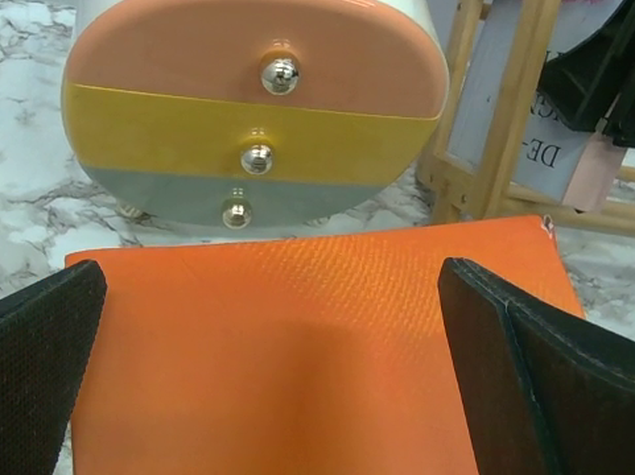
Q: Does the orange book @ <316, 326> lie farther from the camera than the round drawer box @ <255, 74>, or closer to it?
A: closer
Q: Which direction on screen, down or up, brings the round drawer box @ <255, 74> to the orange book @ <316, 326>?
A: down
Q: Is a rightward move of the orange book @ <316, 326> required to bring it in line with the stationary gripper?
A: no
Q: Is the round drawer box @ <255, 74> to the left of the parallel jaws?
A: yes
